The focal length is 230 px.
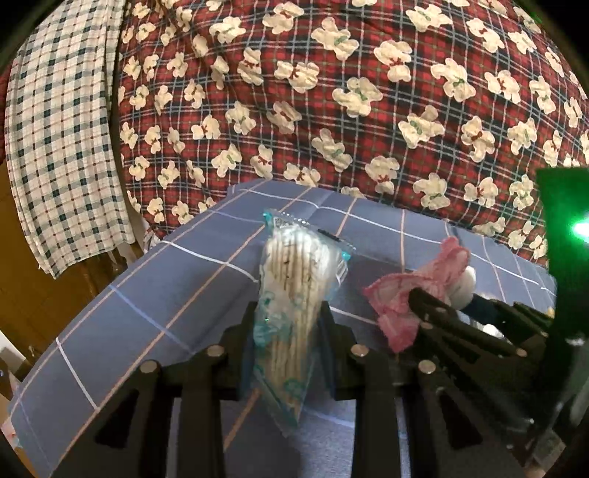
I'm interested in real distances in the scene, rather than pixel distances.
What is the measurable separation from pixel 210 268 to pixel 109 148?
576 mm

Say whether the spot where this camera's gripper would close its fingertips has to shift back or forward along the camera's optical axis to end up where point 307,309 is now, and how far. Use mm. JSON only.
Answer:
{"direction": "back", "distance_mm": 23}

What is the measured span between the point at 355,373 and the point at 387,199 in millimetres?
372

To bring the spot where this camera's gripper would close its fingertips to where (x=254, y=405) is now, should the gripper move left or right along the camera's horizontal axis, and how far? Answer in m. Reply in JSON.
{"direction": "left", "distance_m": 0.022}

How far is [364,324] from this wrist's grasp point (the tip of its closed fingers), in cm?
8.6

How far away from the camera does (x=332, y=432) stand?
10.6 cm

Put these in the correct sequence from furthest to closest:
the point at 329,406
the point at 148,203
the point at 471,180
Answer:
1. the point at 148,203
2. the point at 471,180
3. the point at 329,406

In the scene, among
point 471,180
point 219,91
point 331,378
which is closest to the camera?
point 331,378

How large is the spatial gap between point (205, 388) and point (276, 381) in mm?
42

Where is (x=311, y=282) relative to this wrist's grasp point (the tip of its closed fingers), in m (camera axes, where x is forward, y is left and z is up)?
(-0.015, -0.012, 0.018)

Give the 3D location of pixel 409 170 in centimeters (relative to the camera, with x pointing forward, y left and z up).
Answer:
(31.9, -20.2, 13.5)

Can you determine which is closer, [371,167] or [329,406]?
[329,406]

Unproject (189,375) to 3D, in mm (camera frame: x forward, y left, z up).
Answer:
(63, 34, -42)

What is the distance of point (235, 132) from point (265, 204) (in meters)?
0.211

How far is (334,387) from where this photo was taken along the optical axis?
0.067 meters

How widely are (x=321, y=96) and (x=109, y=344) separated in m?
0.418

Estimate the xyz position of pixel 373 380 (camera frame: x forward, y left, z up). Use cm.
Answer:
(6.1, -2.8, -4.2)

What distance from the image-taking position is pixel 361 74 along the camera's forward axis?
0.248 metres

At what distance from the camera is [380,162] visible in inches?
13.13

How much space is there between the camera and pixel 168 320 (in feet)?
0.539

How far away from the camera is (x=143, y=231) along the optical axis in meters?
0.681

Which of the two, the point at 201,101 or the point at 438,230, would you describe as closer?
the point at 438,230

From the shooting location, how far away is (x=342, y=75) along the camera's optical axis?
0.261m

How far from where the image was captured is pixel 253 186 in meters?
0.415

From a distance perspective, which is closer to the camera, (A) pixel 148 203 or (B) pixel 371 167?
(B) pixel 371 167

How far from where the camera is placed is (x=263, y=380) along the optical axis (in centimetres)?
9.1

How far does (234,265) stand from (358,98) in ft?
0.996
